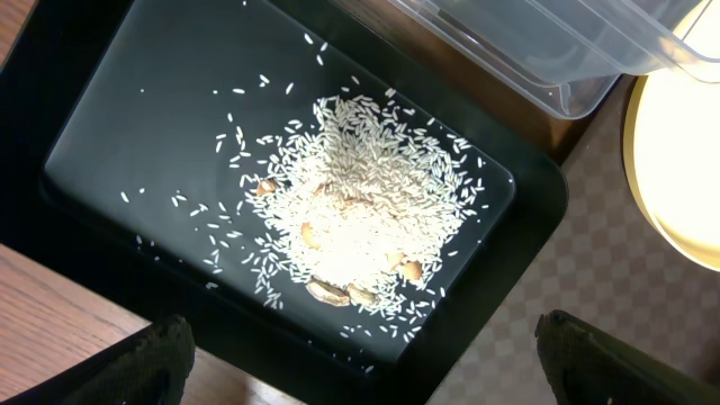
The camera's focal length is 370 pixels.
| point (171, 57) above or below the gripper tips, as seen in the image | above |
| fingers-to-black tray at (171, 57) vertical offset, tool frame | 5.6 centimeters up |
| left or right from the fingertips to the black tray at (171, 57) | left |
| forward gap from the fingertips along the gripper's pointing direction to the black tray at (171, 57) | 14.8 centimeters |
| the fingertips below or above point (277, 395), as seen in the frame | above |
